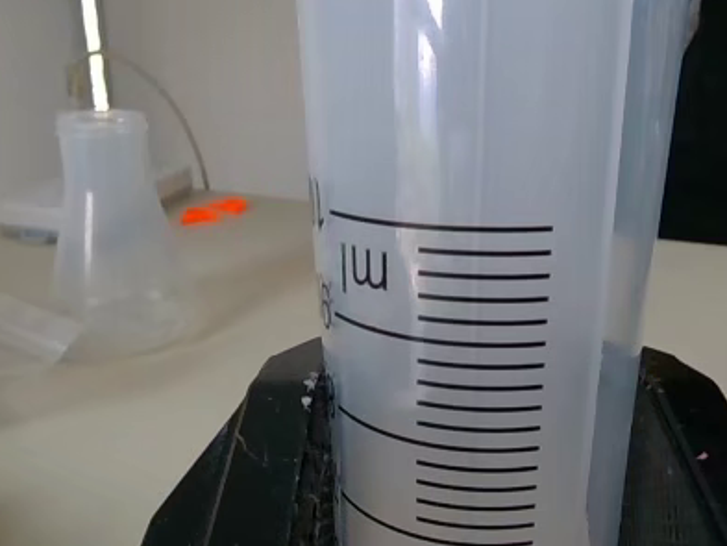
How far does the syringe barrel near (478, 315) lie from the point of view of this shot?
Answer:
2.6 in.
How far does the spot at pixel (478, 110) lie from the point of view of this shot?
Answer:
2.5 in.
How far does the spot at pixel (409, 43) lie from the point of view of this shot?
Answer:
2.5 in.
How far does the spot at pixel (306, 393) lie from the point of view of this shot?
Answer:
3.1 in.
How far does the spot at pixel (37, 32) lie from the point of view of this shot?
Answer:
33.1 in.
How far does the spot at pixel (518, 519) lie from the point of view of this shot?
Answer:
2.9 in.
